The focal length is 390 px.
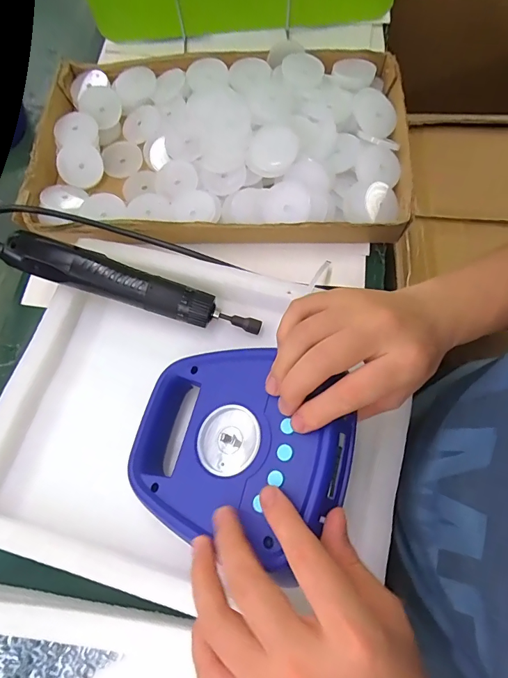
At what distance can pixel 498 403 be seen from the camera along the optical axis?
284 millimetres

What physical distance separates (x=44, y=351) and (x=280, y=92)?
0.390 meters

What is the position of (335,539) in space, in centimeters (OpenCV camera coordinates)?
(5.0, 12.2, 23.8)

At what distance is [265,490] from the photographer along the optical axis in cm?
25.6

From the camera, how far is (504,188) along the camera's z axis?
64.8 centimetres

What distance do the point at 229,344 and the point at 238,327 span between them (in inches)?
0.75

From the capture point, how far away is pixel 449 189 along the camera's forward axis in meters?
0.661

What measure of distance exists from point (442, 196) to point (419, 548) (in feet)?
1.902

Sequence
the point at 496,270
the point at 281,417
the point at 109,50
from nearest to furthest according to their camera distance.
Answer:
the point at 281,417
the point at 496,270
the point at 109,50

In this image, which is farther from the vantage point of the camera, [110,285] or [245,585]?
[110,285]

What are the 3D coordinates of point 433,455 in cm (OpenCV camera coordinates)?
(15.0, 9.7, 32.3)

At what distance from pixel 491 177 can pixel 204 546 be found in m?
0.707

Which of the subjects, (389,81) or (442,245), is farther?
(442,245)

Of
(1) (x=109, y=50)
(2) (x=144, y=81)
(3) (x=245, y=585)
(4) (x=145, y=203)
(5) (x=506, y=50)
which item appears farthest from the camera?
(5) (x=506, y=50)

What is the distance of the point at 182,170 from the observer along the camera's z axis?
1.487ft

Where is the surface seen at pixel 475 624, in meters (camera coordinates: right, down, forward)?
(0.145, 0.187, 0.255)

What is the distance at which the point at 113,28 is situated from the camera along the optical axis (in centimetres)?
52.2

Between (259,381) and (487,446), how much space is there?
0.565 feet

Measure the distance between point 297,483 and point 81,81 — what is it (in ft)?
1.799

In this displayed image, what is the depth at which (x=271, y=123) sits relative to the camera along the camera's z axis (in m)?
0.448

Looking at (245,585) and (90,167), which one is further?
(90,167)

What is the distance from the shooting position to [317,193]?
1.376 feet

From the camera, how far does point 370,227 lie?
0.401m
